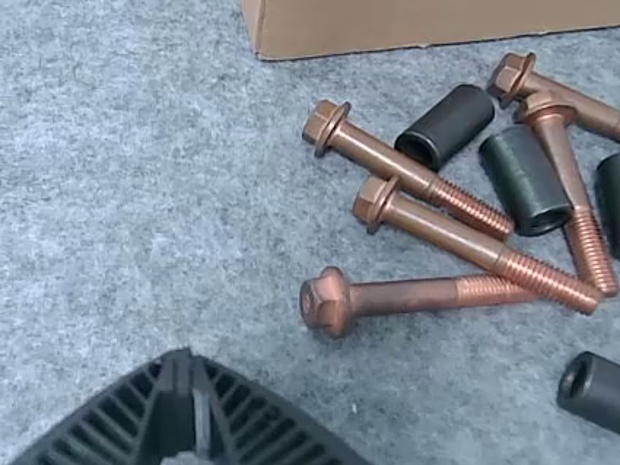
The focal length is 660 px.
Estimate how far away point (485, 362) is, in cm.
19.4
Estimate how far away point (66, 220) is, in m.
0.208
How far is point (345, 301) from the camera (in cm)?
18.3
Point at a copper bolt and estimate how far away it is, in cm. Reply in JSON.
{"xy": [517, 77], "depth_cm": 23.7}
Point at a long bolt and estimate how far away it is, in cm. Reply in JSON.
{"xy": [381, 204], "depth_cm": 20.3}
